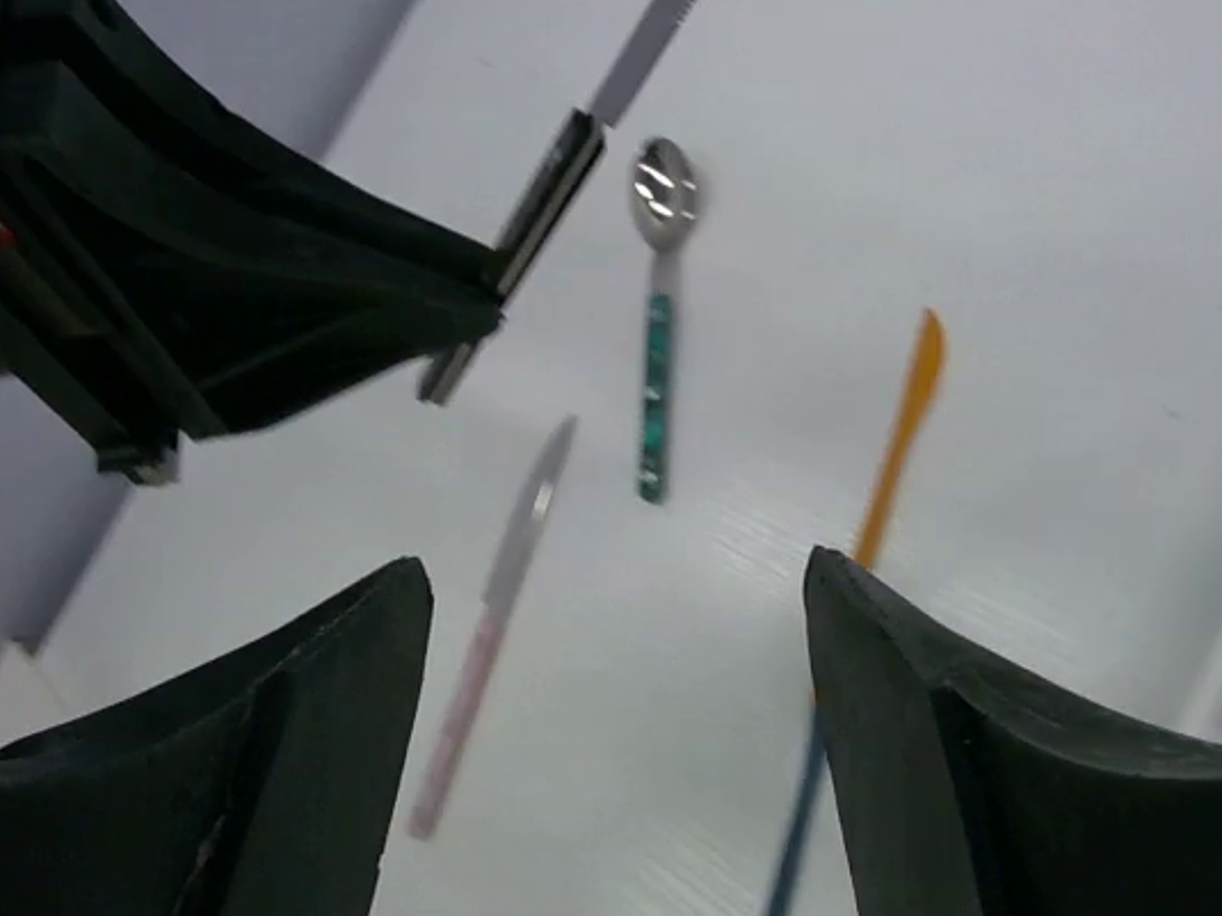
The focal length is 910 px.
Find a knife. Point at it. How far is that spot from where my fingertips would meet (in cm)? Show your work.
Where the fingertips would meet: at (616, 573), depth ≈ 14.9 cm
Knife: at (535, 501), depth ≈ 49.6 cm
Forward = object depth − fingertip depth = 49.6 − 14.9 = 34.7 cm
Right of the fingertips ≈ -5.7 cm
Down from the fingertips ≈ 0.5 cm
Straight-line distance = √(forward² + right² + down²) = √(34.7² + (-5.7)² + 0.5²) = 35.2 cm
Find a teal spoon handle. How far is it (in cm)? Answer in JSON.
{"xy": [661, 307], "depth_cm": 49.5}
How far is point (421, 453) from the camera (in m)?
0.552
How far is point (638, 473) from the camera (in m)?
0.463
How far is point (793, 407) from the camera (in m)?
0.438
